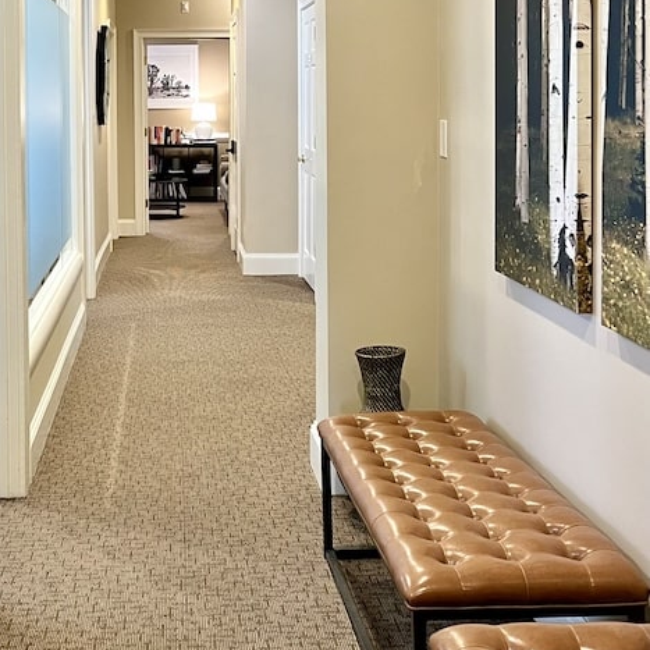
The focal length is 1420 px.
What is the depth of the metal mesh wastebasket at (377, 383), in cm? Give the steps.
Endpoints: (380, 345), (380, 412)
Actual size ≈ 21.8 cm
Size in the image = 412 − 345 = 67 px
Depth = focal length × actual size / size in the image = 1420 × 21.8 / 67 = 462.0 cm
